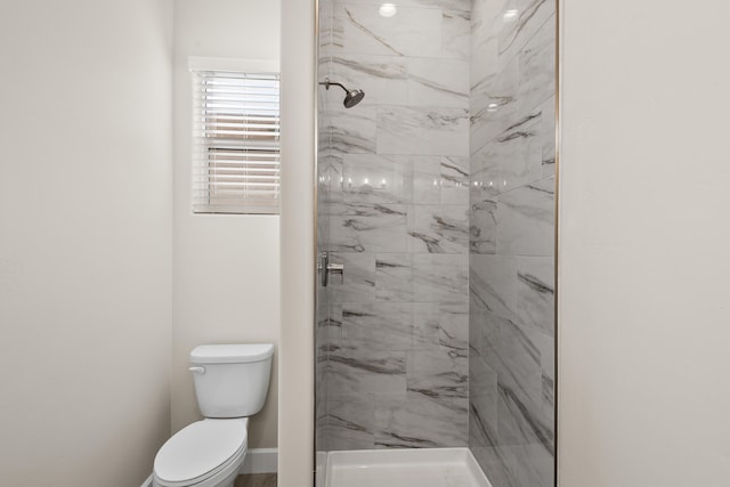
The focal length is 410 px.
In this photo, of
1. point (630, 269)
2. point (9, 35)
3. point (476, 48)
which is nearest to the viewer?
point (630, 269)

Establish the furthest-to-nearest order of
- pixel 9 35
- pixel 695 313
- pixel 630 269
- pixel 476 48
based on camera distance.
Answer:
1. pixel 476 48
2. pixel 9 35
3. pixel 630 269
4. pixel 695 313

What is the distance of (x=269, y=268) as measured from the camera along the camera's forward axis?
224 centimetres

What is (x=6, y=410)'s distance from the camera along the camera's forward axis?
3.86 ft

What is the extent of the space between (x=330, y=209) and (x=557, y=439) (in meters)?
1.26

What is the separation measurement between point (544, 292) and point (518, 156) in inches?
21.0

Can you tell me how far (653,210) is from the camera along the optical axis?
32.7 inches

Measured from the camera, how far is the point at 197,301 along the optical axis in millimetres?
2223

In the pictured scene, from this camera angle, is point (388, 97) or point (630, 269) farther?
point (388, 97)

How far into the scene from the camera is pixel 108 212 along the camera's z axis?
1.65 m

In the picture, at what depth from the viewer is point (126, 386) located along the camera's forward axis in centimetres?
176

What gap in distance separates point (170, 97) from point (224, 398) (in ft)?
5.24

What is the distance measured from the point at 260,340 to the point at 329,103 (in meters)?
1.29

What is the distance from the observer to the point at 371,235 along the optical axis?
215cm

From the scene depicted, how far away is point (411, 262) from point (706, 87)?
1.54 m

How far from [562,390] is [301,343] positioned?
782mm

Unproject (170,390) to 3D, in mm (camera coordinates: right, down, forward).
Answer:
(-1048, 793, 2217)

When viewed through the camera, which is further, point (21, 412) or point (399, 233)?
point (399, 233)

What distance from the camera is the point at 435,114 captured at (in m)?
2.15

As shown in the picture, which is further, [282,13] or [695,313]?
[282,13]

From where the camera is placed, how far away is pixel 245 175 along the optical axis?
228cm

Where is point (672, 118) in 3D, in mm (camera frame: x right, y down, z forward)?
(581, -237, 778)

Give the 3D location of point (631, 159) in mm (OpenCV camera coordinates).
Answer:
(577, -183, 892)
